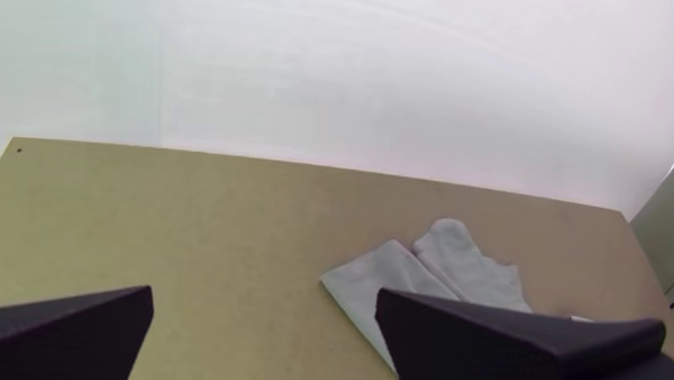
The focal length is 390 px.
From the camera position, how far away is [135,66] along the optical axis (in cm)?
38.5

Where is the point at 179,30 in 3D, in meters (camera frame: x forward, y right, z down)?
(0.371, -0.164, -0.175)

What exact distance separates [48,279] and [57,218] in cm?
7.6

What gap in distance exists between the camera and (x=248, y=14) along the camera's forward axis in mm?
377

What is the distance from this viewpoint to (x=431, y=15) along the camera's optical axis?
420 mm

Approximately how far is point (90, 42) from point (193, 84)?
0.443 feet

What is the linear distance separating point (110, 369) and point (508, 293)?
471 mm

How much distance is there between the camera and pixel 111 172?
1.307ft

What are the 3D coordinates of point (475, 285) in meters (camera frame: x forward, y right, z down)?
(0.436, 0.169, 0.111)

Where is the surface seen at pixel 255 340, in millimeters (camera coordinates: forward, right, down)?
(324, -69, 135)

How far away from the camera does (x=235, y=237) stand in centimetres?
39.5

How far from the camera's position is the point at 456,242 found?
0.475 m

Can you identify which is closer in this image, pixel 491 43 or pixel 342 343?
pixel 342 343

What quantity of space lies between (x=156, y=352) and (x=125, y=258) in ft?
0.342

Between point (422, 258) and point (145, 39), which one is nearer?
point (145, 39)

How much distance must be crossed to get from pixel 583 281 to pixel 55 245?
2.418 feet

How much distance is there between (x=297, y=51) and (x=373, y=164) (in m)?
0.211

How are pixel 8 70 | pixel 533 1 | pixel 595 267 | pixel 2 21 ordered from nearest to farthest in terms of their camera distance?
pixel 2 21 → pixel 8 70 → pixel 533 1 → pixel 595 267

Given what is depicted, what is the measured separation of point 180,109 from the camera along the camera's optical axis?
0.440 m

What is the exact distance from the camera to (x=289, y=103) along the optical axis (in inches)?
18.49

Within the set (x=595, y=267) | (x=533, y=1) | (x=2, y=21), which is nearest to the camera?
(x=2, y=21)

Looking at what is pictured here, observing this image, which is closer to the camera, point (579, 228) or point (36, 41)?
point (36, 41)

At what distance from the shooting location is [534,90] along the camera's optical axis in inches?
20.82
